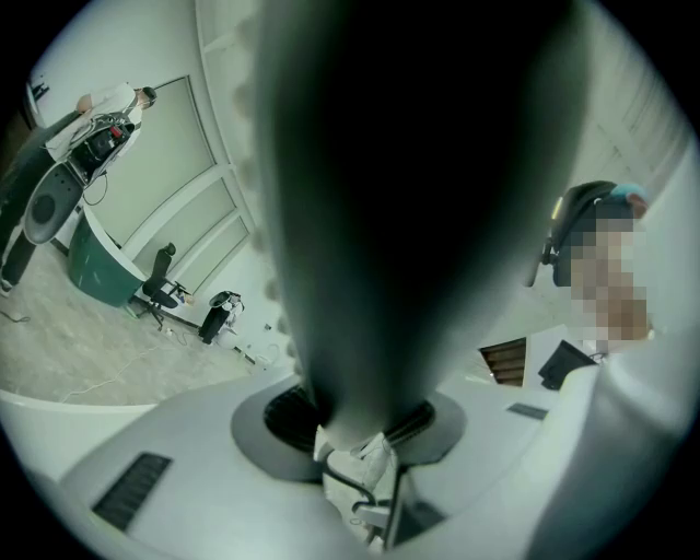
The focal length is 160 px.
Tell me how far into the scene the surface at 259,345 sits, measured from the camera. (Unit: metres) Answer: 3.80 m
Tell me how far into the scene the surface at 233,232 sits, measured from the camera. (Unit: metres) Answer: 3.14 m
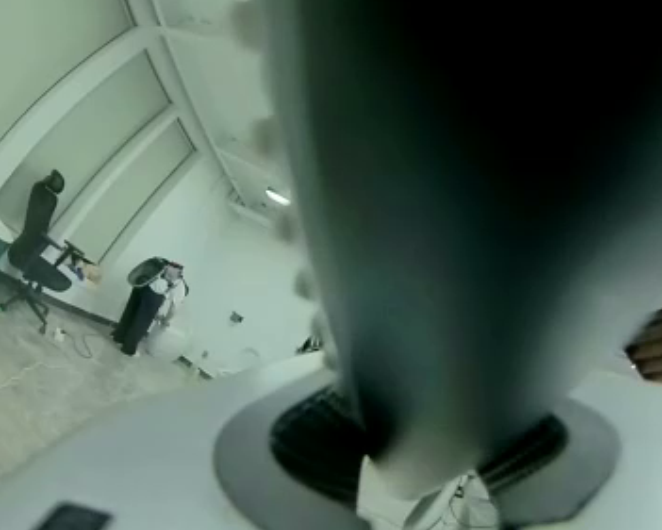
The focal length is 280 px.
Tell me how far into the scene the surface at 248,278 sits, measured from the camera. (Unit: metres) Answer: 4.66 m
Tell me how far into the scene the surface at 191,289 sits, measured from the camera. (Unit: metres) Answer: 4.60 m
